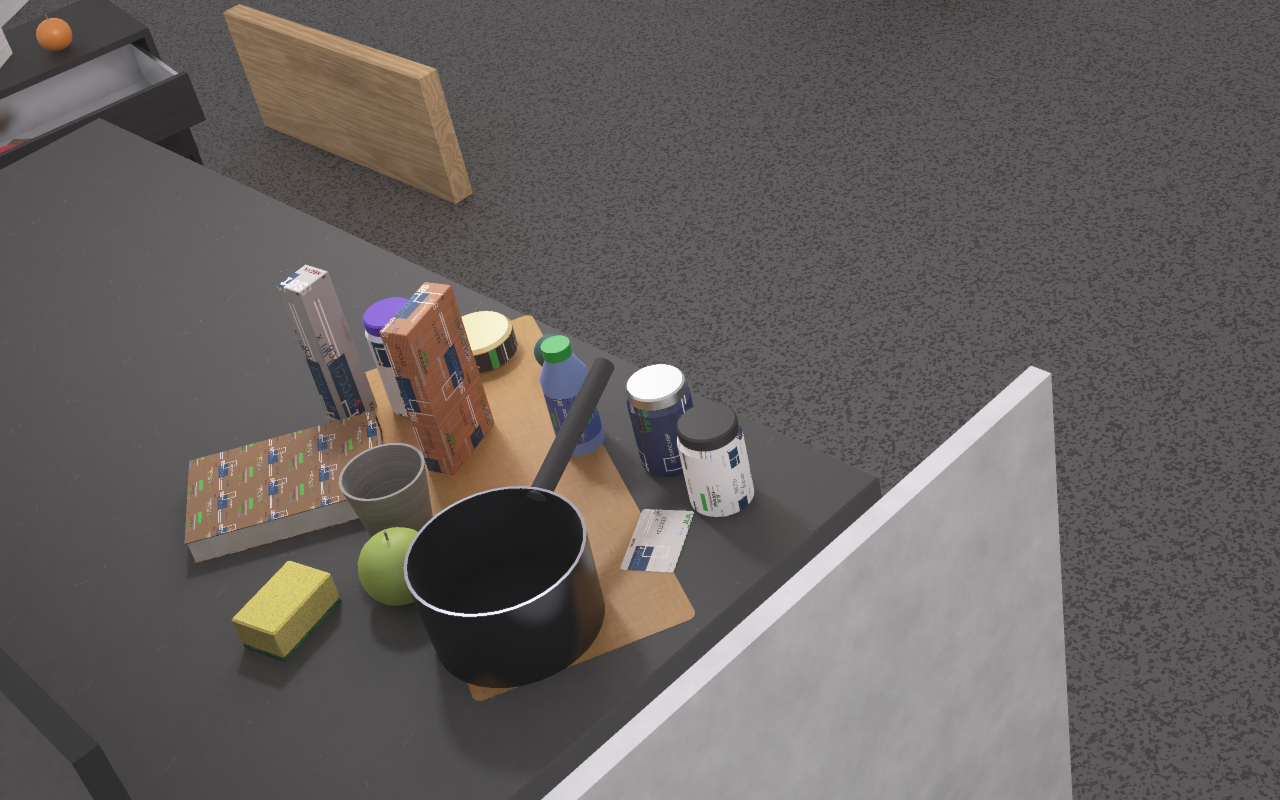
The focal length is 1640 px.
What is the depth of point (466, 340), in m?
1.721
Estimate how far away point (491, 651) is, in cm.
144.6
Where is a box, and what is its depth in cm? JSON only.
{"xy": [327, 343], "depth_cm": 177.5}
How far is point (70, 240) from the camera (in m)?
2.331
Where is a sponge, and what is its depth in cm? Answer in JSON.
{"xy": [287, 611], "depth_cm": 155.5}
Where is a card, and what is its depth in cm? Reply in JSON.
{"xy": [657, 541], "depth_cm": 159.1}
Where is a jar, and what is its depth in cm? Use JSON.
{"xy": [658, 416], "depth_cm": 161.3}
